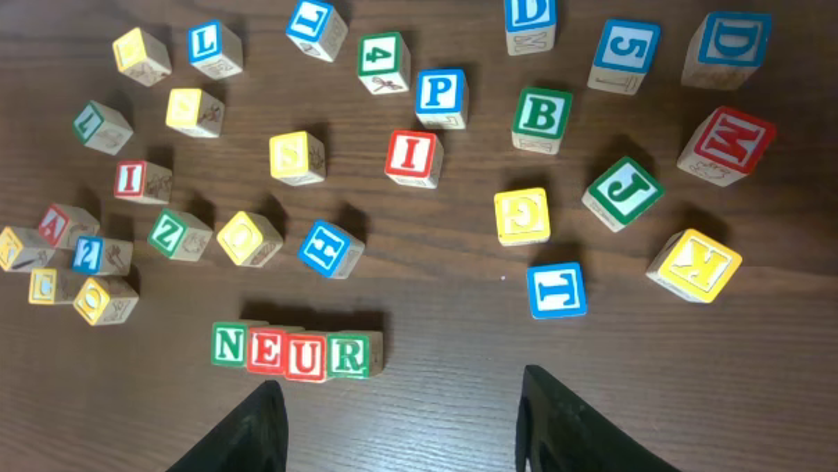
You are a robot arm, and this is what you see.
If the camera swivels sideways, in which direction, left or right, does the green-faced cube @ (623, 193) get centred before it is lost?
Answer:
right
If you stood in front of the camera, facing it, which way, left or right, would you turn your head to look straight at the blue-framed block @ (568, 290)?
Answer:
left
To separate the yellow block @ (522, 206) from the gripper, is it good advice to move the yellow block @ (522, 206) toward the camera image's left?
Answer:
no
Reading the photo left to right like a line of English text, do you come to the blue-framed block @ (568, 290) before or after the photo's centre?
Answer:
after
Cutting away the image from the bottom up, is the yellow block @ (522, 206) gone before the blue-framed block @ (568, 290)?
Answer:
no
